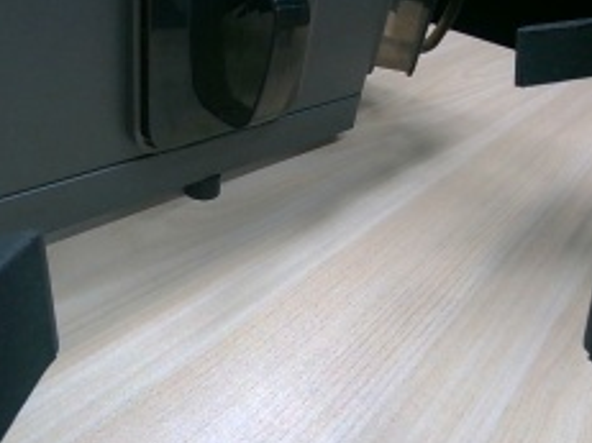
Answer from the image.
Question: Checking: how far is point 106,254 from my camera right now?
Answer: 20.1 cm

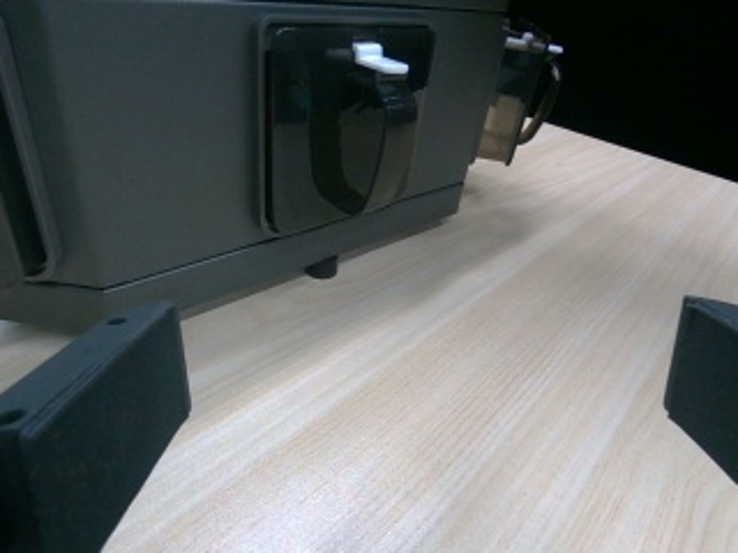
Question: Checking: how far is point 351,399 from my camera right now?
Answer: 18.0 cm

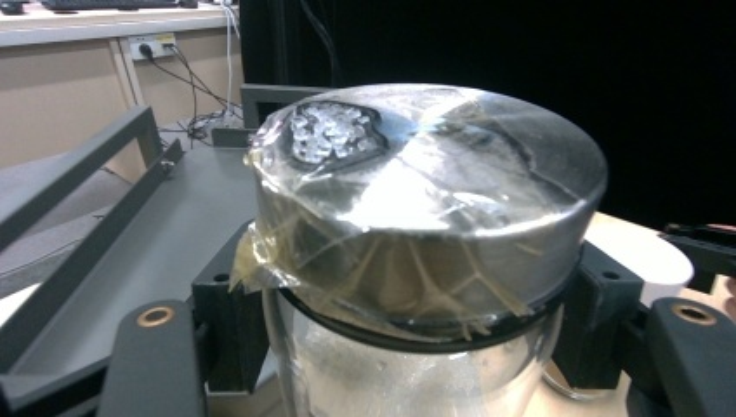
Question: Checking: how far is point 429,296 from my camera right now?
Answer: 5.2 cm

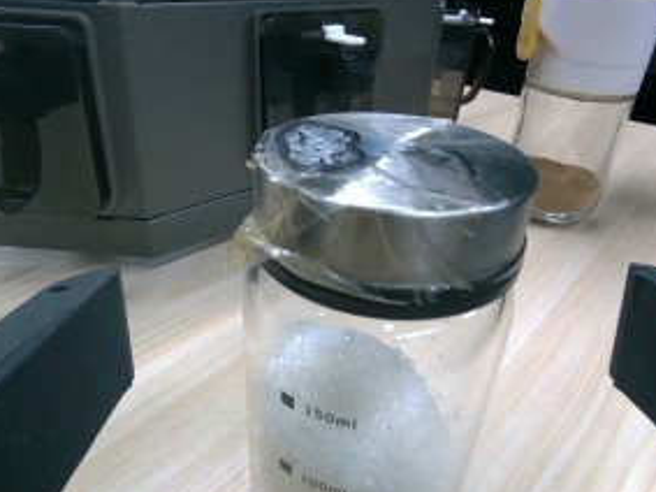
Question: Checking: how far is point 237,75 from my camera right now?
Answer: 22.4 cm

